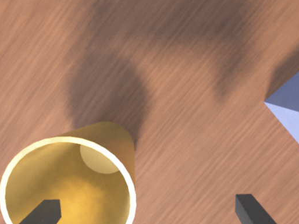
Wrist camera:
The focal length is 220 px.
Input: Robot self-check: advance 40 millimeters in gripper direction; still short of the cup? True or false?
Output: True
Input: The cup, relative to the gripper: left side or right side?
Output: That's left.
